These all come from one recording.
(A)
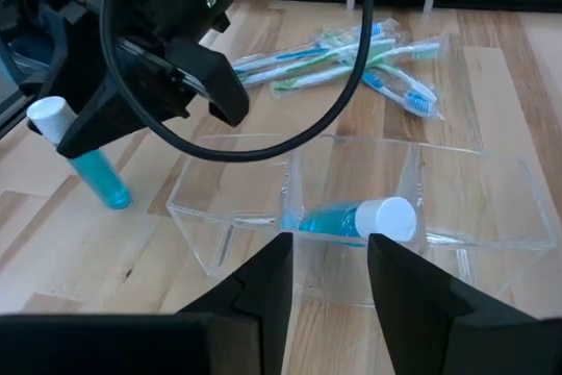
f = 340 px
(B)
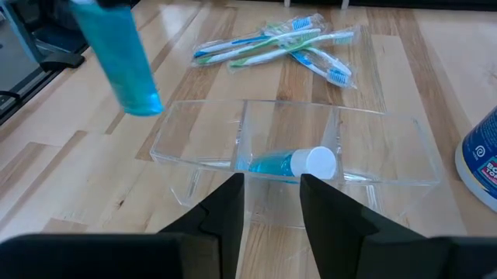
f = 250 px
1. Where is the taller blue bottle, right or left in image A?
left
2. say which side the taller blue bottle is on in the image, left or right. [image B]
left
